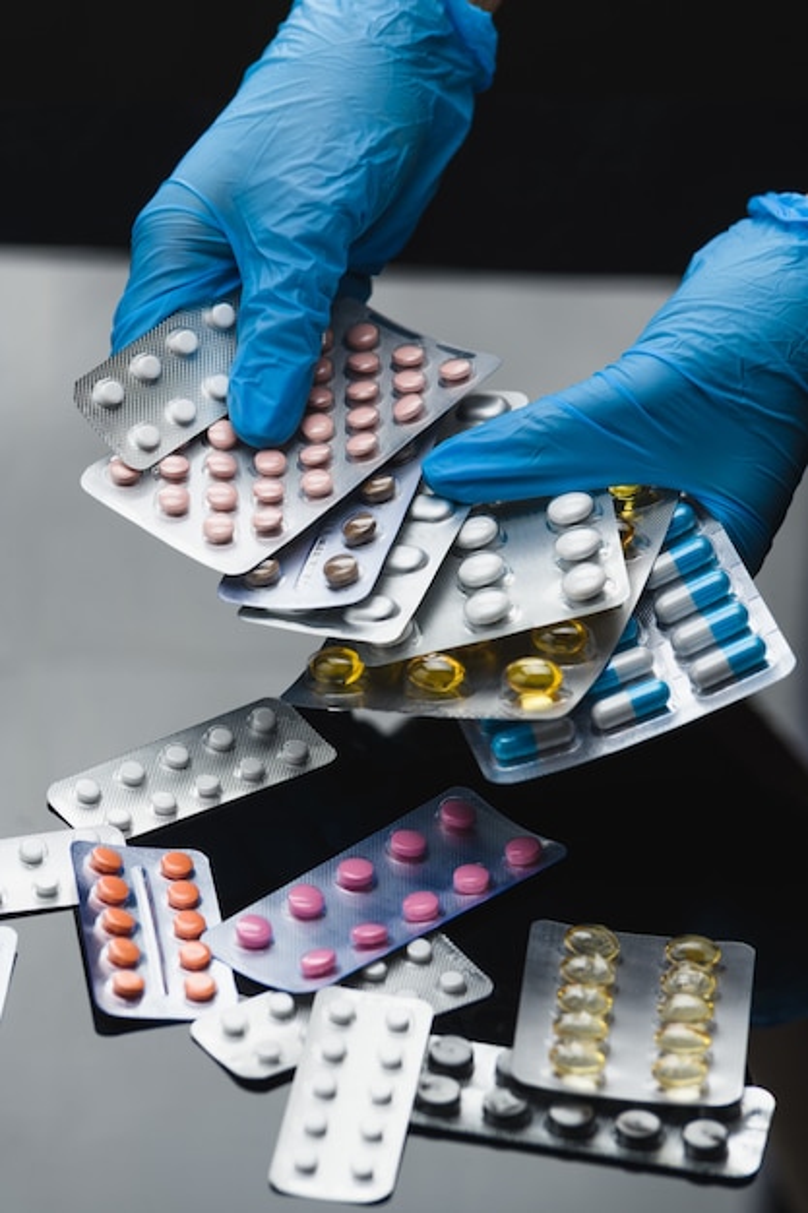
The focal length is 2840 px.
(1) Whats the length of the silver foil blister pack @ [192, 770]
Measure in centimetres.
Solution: Maybe 9 cm.
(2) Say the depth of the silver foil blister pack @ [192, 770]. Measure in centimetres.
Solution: It's about 92 cm away.
